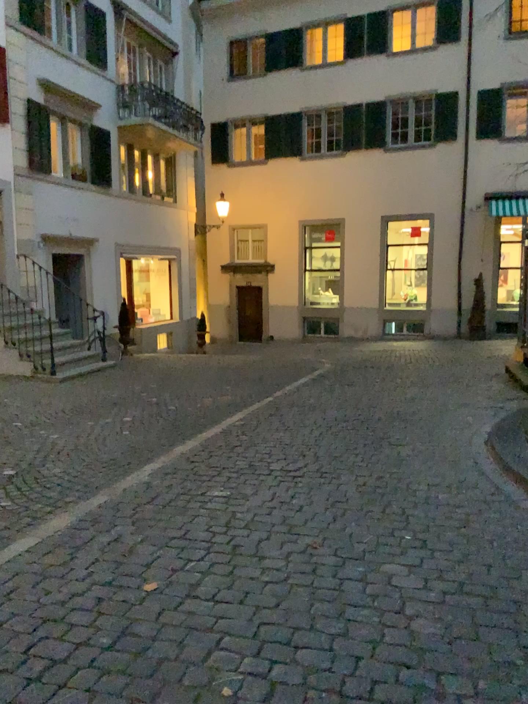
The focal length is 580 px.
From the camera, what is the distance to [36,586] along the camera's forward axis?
2.82 metres

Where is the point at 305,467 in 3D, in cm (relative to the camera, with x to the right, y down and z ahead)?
(35, 101, 475)

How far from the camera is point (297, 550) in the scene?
3.19 meters

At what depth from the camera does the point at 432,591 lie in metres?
2.72

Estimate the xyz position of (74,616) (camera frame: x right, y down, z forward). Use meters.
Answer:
(-0.82, 1.19, 2.54)

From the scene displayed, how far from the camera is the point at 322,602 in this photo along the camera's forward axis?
2.64 meters

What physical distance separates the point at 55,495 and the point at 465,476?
303cm

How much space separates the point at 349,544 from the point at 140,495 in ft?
5.34

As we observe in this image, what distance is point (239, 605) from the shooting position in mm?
2625

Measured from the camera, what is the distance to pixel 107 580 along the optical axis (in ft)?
9.40

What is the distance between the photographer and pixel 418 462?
4785 millimetres

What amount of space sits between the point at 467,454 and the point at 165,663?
345cm

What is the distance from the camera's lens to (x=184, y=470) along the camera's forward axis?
15.6 ft

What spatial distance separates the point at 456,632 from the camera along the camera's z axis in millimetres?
2398

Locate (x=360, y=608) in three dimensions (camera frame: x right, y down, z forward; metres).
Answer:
(0.43, 1.17, 2.59)
